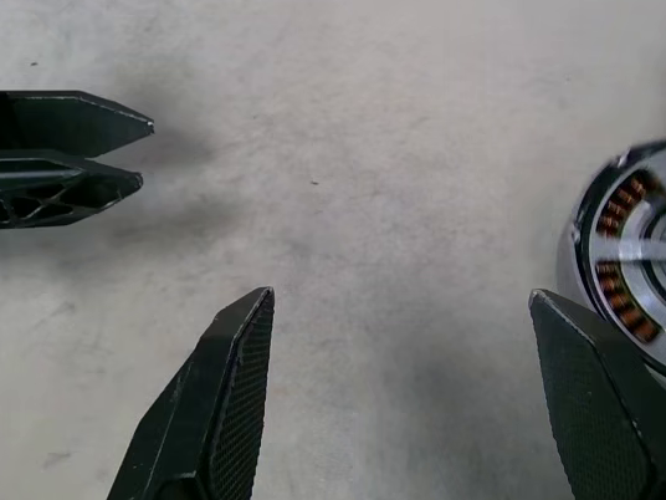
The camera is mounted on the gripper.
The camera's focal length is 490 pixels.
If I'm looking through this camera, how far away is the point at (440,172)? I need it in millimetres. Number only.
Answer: 201
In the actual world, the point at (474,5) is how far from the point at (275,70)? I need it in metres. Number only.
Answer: 0.109
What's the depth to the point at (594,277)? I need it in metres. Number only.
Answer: 0.144
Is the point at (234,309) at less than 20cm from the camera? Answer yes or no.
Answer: Yes
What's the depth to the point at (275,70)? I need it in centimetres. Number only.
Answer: 24.9
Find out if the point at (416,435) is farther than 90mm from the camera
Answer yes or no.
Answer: Yes
